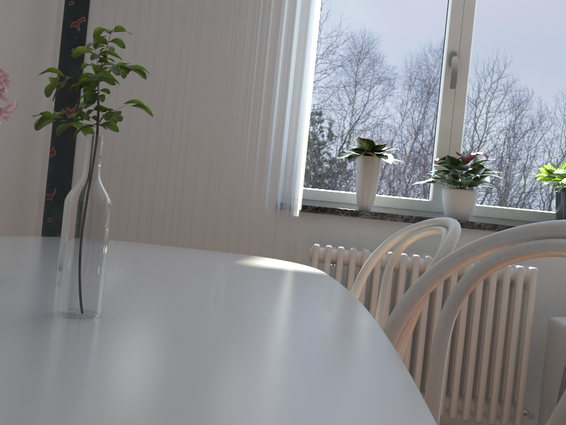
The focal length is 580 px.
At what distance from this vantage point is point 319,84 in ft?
9.12

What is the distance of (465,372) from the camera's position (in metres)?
2.30

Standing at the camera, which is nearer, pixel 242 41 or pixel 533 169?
pixel 242 41

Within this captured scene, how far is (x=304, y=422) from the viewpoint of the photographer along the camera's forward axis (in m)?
0.35

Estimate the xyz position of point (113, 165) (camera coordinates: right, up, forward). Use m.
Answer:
(-0.74, 0.21, 2.51)

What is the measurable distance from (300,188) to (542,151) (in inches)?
46.0

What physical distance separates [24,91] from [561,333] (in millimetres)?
2331

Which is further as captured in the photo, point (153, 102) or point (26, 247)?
point (153, 102)

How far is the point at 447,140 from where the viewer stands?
2.69 m

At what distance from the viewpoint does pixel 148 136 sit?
2497 millimetres

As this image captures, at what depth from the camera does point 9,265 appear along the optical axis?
89 centimetres

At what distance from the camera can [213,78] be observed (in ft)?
8.15

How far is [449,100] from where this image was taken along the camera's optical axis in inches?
106

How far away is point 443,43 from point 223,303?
7.67ft

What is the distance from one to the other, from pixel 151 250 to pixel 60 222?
1432 millimetres

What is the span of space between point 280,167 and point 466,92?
956 millimetres

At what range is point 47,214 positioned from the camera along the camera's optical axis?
2.64 metres

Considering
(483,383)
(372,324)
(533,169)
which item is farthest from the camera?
(533,169)

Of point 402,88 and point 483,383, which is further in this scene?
point 402,88

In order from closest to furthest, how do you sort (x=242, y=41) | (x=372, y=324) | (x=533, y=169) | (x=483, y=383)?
(x=372, y=324) → (x=483, y=383) → (x=242, y=41) → (x=533, y=169)

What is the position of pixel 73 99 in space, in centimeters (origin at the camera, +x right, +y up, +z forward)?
(-97, 52, 263)

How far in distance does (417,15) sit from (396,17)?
10 cm

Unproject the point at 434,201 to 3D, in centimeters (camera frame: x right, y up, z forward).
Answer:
(70, 5, 269)
